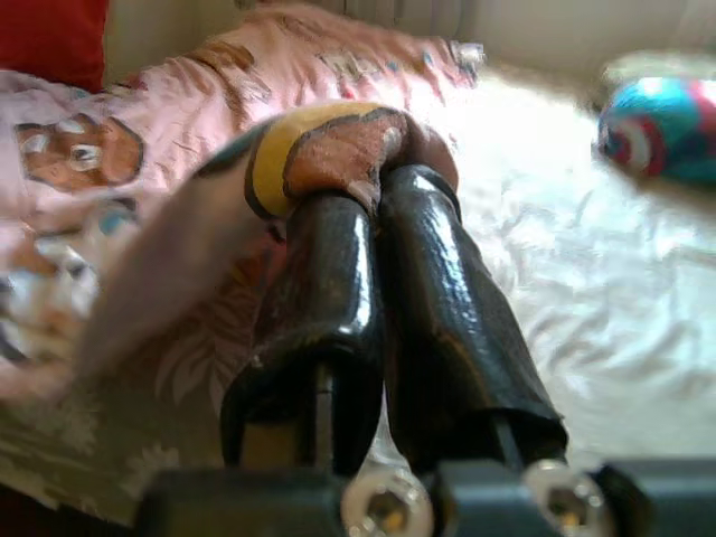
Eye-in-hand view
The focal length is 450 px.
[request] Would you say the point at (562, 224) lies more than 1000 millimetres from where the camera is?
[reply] No.
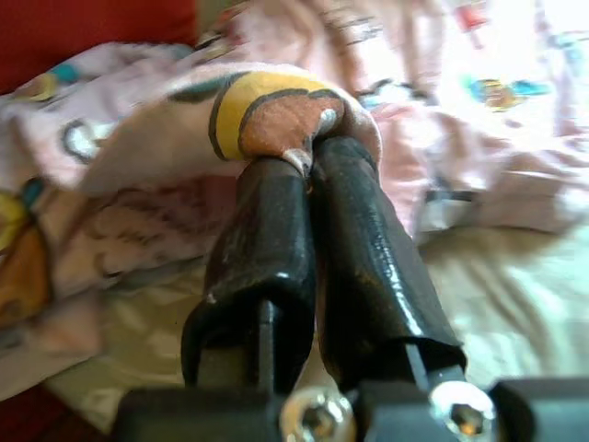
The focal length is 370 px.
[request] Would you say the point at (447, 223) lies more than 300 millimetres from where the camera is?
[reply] Yes.
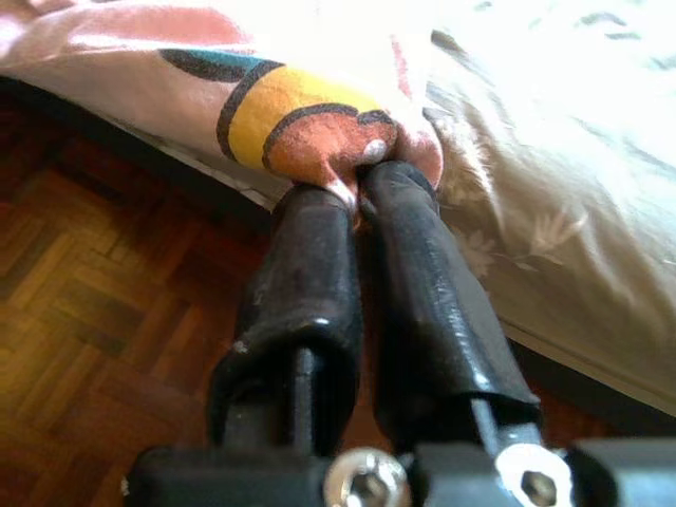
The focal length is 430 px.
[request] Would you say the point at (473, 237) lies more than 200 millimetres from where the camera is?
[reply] Yes.
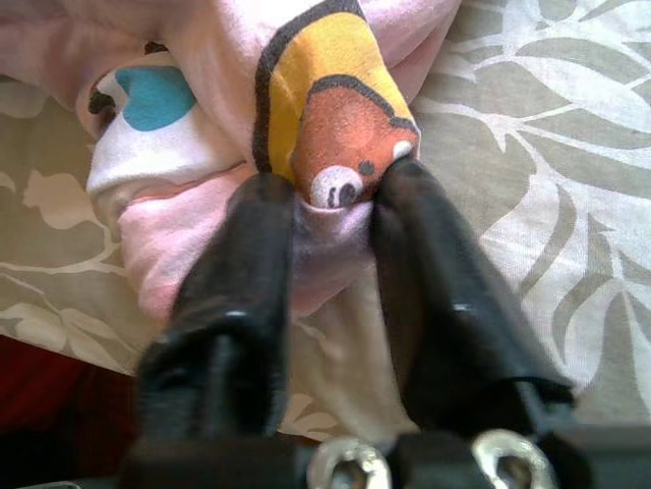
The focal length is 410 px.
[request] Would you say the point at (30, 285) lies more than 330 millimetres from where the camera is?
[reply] No.
